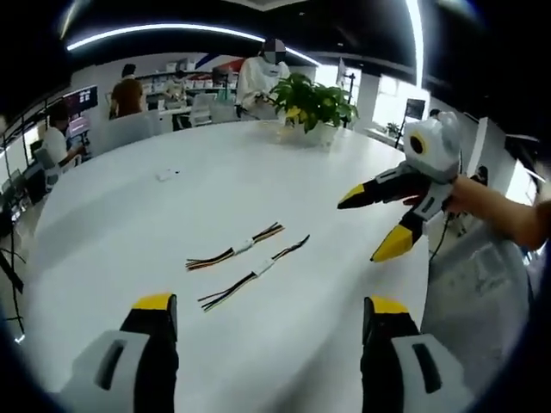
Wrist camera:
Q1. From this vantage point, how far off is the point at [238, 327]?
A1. roughly 6.2 inches

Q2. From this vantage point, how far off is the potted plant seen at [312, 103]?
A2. roughly 23.9 inches

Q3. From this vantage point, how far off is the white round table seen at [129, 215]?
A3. roughly 10.4 inches

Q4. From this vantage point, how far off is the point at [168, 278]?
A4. roughly 7.4 inches

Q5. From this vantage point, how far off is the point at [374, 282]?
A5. roughly 8.6 inches

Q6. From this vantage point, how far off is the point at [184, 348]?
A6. roughly 5.0 inches

